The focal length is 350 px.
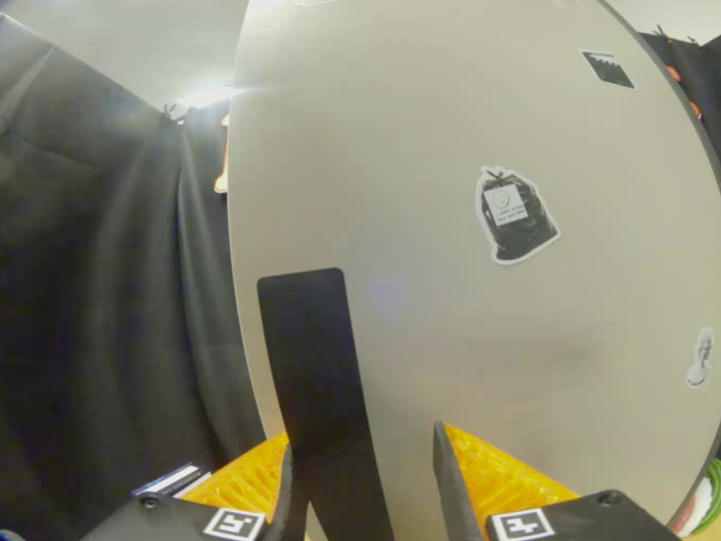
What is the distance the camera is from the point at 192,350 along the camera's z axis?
78.0 cm

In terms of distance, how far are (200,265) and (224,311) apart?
0.497 feet

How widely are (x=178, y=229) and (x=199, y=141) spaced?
1.025ft

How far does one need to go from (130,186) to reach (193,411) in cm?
66.3

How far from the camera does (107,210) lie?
0.660 m

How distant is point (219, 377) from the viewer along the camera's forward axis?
753 millimetres

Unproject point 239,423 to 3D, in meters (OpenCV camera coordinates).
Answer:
(-0.300, 0.412, 0.727)

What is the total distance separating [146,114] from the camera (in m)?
0.792

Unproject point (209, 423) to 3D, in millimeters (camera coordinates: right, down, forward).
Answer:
(-392, 432, 744)

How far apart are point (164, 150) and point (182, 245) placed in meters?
0.348

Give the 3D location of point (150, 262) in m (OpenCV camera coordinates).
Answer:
(-0.525, -0.030, 0.760)

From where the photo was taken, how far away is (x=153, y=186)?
80.4 centimetres

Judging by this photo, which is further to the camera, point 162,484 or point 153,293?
point 153,293

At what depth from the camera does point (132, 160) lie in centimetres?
74.3

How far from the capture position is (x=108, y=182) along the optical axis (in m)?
0.665

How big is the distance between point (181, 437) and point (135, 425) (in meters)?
0.127

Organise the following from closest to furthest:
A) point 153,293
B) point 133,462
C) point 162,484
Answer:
point 162,484 → point 133,462 → point 153,293

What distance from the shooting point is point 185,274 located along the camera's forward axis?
0.814m

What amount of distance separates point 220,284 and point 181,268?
0.146 m

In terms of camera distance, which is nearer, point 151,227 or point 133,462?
point 133,462

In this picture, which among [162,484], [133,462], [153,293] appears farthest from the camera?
[153,293]

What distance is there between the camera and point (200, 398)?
75.5cm
